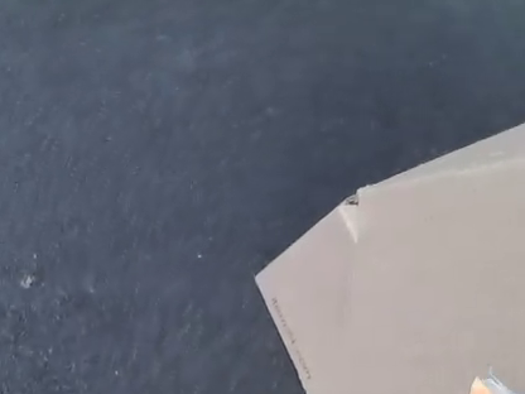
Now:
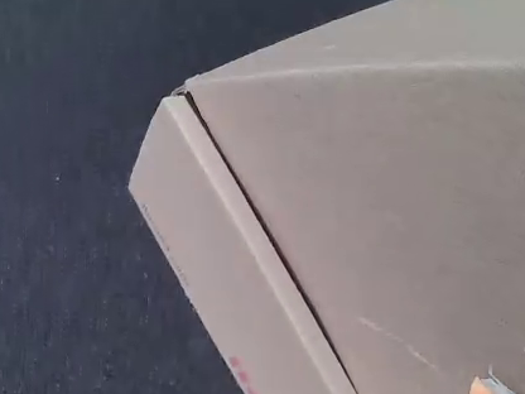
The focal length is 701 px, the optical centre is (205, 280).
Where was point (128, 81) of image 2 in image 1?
[272, 170]
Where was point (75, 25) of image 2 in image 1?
[223, 105]
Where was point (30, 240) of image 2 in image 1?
[167, 314]
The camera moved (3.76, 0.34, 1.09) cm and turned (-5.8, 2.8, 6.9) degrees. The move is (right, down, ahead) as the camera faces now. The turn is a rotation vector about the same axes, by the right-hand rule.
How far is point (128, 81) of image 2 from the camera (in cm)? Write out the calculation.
In image 1: (272, 170)
Lens distortion: too large to triangulate
Depth by eye ≈ 27.0 cm
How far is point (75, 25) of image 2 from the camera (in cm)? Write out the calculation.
In image 1: (223, 105)
Lens distortion: too large to triangulate
Depth by eye ≈ 26.9 cm
